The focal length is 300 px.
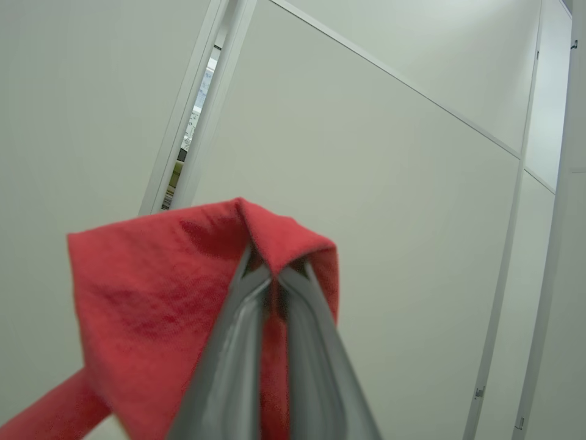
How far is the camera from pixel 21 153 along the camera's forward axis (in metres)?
0.402

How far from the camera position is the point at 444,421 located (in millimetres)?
900

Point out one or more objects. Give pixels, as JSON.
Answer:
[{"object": "clothing", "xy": [144, 305]}]

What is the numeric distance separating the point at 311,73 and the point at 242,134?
0.206 m

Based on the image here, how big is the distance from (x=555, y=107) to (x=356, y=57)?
0.920m

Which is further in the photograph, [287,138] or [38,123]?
[287,138]

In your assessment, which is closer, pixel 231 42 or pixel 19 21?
pixel 19 21

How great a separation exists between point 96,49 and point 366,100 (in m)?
0.543

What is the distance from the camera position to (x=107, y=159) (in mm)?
459

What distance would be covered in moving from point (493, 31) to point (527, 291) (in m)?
0.850

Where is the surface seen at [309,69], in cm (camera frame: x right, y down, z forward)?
(3.2, -31.4, 62.2)

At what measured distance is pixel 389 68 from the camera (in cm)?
72.5

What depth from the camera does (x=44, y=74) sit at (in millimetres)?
412

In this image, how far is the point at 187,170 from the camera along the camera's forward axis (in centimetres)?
51.8

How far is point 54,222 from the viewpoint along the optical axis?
1.395 feet

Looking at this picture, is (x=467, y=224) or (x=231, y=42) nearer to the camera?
(x=231, y=42)

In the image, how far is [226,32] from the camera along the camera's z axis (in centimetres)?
53.7

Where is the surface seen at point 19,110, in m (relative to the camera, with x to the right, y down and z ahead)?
(-0.399, -0.159, 0.399)
